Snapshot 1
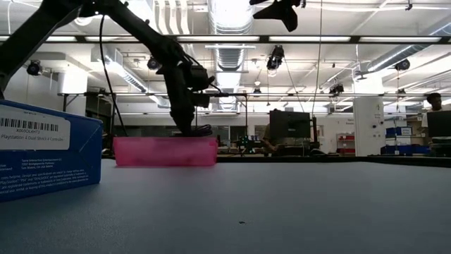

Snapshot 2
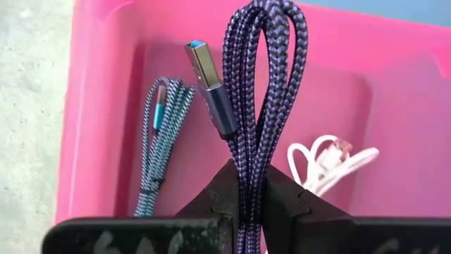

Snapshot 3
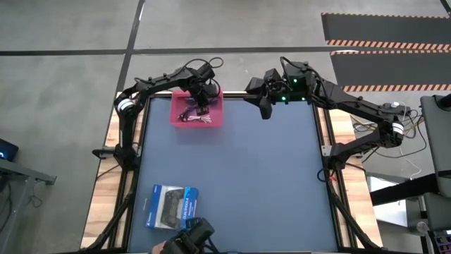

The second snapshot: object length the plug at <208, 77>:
3.7 cm
